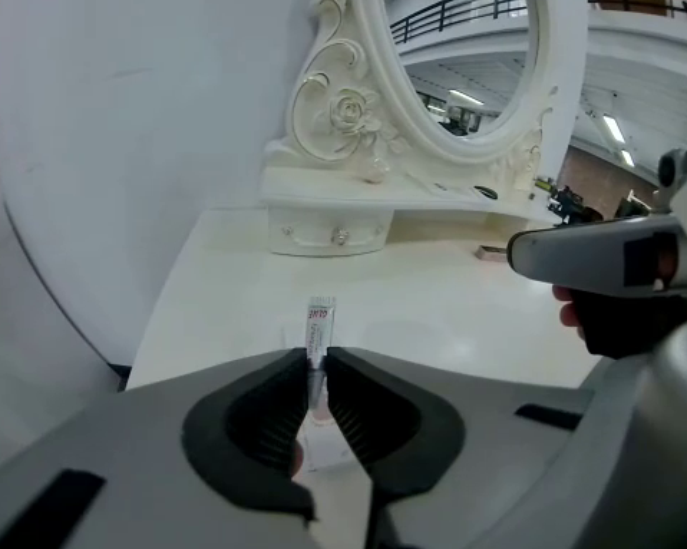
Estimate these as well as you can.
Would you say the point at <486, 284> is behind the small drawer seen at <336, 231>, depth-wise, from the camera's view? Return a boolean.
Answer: True
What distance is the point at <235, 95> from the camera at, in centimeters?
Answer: Maybe 23.8 centimeters.
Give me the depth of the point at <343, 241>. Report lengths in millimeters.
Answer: Its depth is about 269 millimeters.
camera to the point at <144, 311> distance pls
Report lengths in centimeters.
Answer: Approximately 43.8 centimeters.
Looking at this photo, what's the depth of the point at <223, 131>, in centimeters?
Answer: Roughly 26.7 centimeters.
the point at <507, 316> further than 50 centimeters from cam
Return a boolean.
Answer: False
